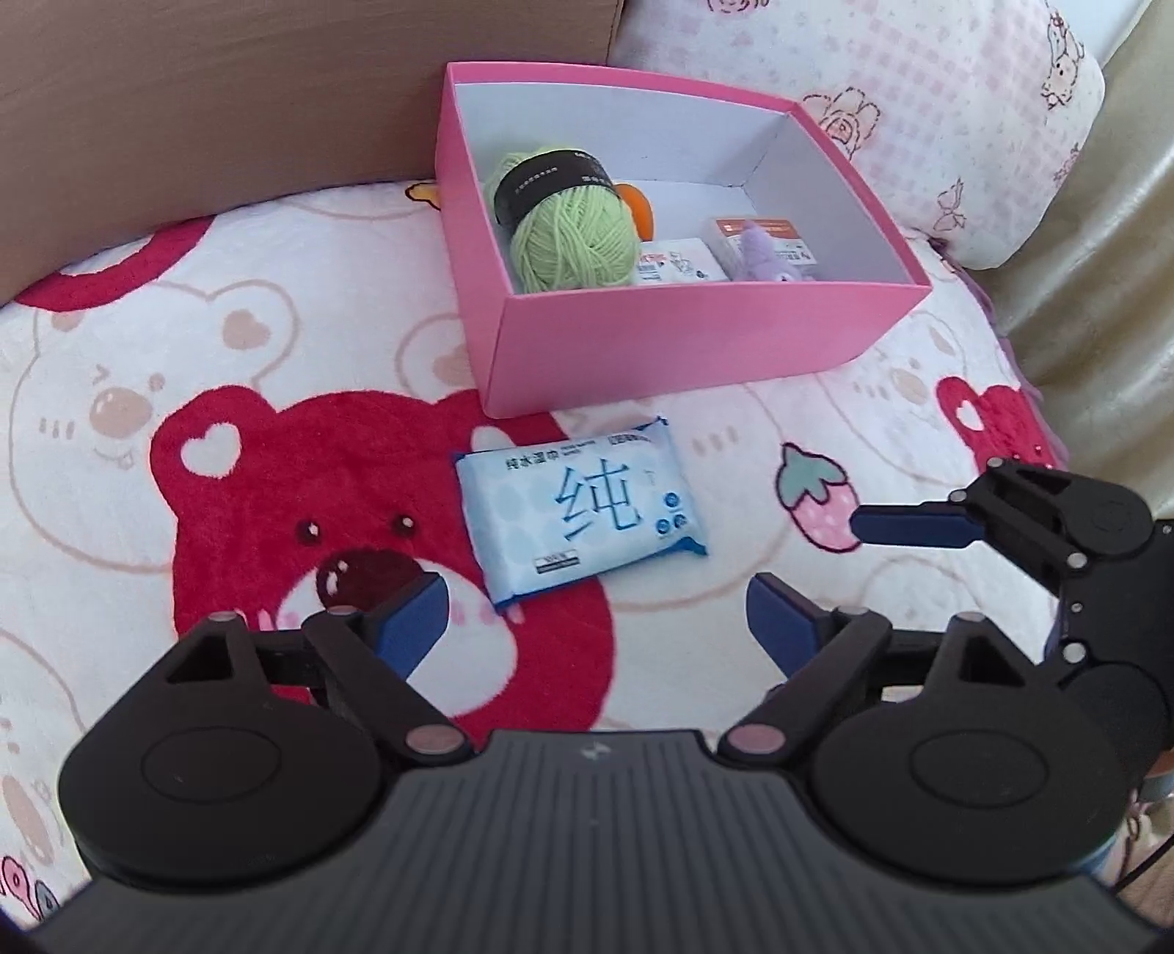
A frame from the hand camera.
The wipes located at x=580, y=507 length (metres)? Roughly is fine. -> 0.12
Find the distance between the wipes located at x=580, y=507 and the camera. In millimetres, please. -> 279
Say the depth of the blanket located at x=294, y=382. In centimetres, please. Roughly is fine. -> 28
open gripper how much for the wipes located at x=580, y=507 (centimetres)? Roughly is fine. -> 7
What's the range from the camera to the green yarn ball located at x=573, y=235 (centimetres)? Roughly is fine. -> 29
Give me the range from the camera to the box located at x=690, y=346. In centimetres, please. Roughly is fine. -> 29
